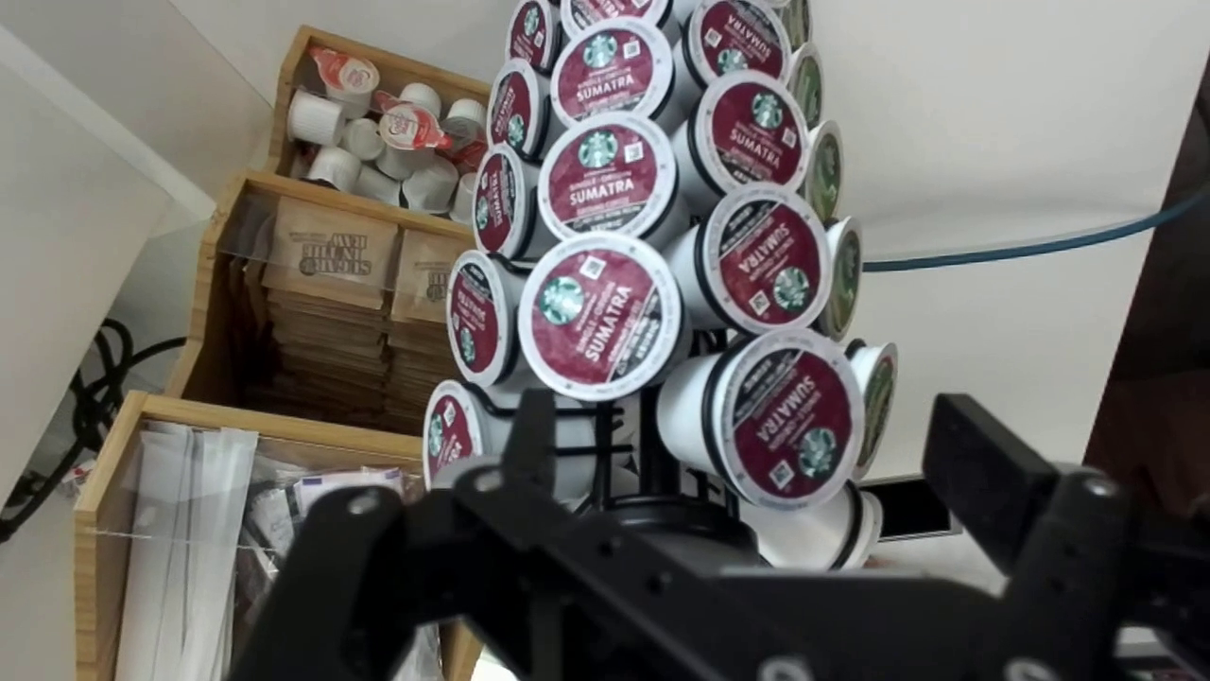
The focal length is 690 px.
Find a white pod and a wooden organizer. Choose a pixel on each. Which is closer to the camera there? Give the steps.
White pod: at (762, 408), depth ≈ 18.6 cm
Wooden organizer: at (304, 443), depth ≈ 31.3 cm
Comparison: 18.6 < 31.3
Answer: white pod
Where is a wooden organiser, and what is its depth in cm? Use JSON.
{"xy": [401, 69], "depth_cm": 46.3}
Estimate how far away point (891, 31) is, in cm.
43.6
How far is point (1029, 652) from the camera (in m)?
0.07
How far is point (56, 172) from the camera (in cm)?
36.8
